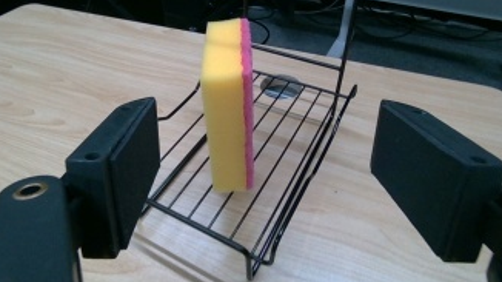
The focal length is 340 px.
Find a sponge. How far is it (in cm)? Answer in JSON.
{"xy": [225, 77], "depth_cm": 19.0}
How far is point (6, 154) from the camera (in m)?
0.35
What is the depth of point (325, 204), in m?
0.28
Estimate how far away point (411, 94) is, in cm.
38.8
